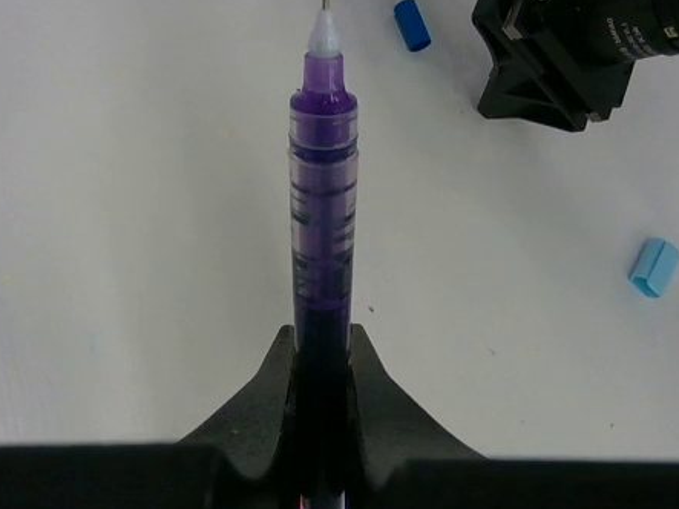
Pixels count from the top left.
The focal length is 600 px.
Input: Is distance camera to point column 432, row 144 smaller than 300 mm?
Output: nope
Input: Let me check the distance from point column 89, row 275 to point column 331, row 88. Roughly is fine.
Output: about 247 mm
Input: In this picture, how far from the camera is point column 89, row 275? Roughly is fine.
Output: about 293 mm
